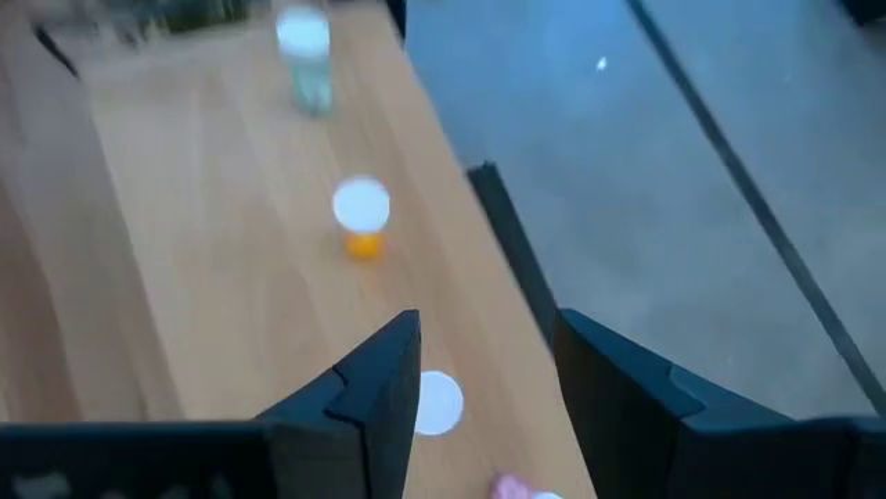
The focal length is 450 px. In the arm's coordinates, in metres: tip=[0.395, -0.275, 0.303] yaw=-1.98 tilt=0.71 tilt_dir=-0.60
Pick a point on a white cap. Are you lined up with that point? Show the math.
White cap: at (439, 402)
Spot straight below the gripper: (426, 373)
Offset right in the picture ≈ -0.001 m
Offset up in the picture ≈ -0.017 m
Picture right, in the arm's axes = (cos(yaw), sin(yaw)) = (cos(-1.98), sin(-1.98)) = (-0.398, -0.917)
Picture up, in the arm's axes = (-sin(yaw), cos(yaw)) = (0.917, -0.398)
Move = offset right × picture right + offset up × picture up = -0.001 × (-0.398, -0.917) + (-0.017) × (0.917, -0.398) = (-0.015, 0.008) m
Goal = tip + move = (0.395, -0.275) + (-0.015, 0.008) = (0.380, -0.267) m
Length of the move = √((-0.015)² + 0.008²) = 0.017 m
Lined up (within 0.02 m)? 0.017 < 0.02, so yes
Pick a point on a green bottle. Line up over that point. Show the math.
Green bottle: at (305, 56)
Spot straight below the gripper: (426, 373)
Offset right in the picture ≈ -0.074 m
Offset up in the picture ≈ 0.154 m
Picture right, in the arm's axes = (cos(yaw), sin(yaw)) = (cos(-1.98), sin(-1.98)) = (-0.398, -0.917)
Picture up, in the arm's axes = (-sin(yaw), cos(yaw)) = (0.917, -0.398)
Move = offset right × picture right + offset up × picture up = -0.074 × (-0.398, -0.917) + 0.154 × (0.917, -0.398) = (0.171, 0.007) m
Goal = tip + move = (0.395, -0.275) + (0.171, 0.007) = (0.566, -0.268) m
Length of the move = √(0.171² + 0.007²) = 0.171 m
Already lined up (within 0.02 m)? 0.171 ≥ 0.02, so no
